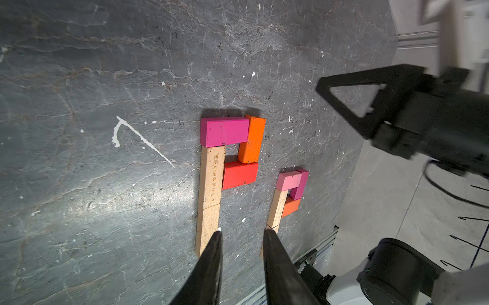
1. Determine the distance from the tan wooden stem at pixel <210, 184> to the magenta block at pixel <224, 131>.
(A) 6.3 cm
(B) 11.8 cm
(A) 6.3 cm
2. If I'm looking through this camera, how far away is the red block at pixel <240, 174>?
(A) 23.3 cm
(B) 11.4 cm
(A) 23.3 cm
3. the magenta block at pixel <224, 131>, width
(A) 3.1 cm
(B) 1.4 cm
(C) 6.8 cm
(A) 3.1 cm
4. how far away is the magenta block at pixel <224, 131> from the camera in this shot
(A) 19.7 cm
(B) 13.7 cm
(A) 19.7 cm
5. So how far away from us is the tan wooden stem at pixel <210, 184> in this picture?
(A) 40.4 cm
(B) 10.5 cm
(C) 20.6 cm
(C) 20.6 cm
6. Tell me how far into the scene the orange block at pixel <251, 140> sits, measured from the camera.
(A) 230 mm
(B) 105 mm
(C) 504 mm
(A) 230 mm
